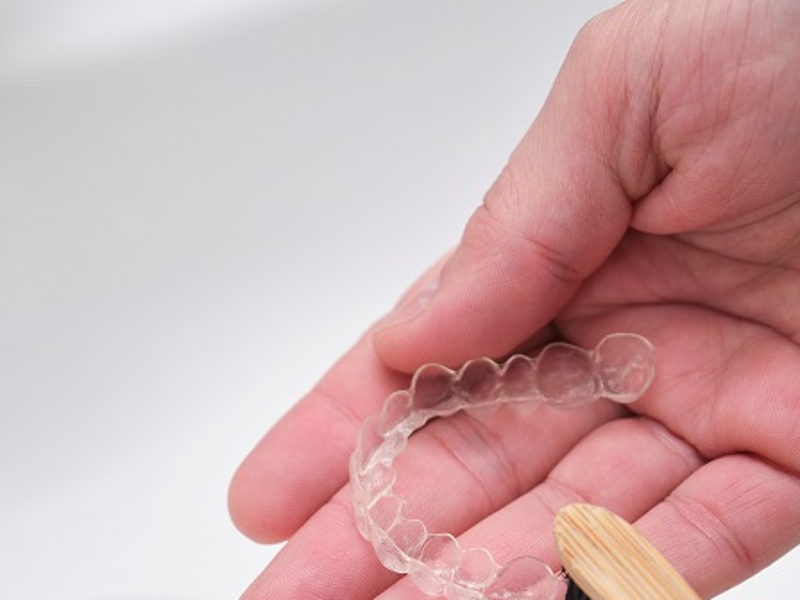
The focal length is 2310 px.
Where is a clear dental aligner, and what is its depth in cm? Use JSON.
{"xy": [476, 393], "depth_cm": 49.2}
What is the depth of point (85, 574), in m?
0.542
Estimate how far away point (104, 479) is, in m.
0.565
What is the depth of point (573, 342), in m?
0.503
